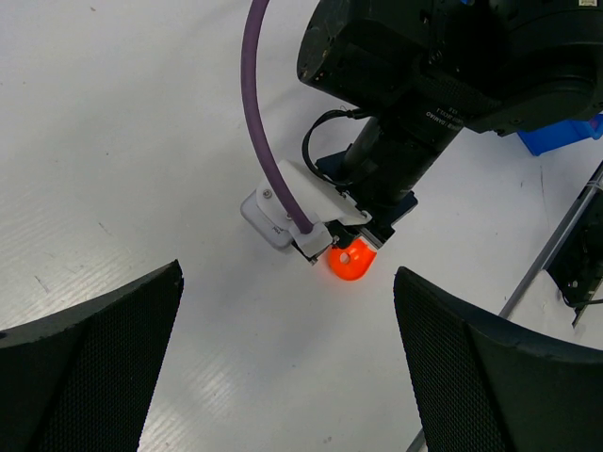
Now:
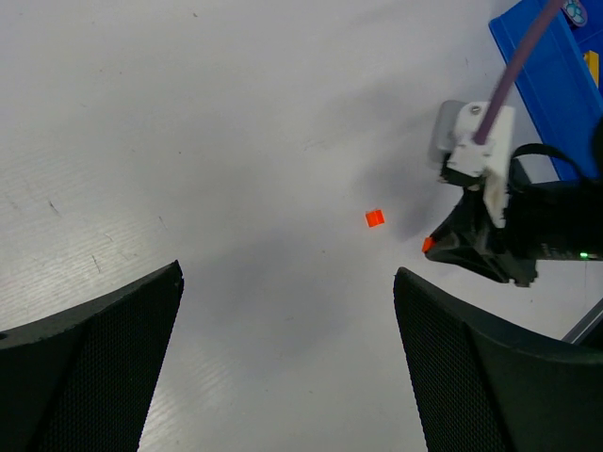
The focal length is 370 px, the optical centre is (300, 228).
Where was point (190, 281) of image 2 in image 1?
hidden
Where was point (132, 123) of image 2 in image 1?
[49, 133]
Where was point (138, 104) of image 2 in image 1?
[51, 111]
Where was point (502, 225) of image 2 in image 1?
moved
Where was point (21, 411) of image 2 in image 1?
on the gripper
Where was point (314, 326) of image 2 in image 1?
[283, 300]
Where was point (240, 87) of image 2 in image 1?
[157, 75]
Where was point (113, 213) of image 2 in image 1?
[48, 228]
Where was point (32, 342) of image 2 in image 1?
on the gripper
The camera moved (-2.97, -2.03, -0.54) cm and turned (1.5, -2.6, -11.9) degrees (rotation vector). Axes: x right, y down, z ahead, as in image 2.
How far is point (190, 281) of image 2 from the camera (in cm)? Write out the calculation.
In image 1: hidden, so can't triangulate
Depth ≈ 33.9 cm
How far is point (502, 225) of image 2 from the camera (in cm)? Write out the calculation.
In image 1: it moved, so can't triangulate
Depth ≈ 25.8 cm
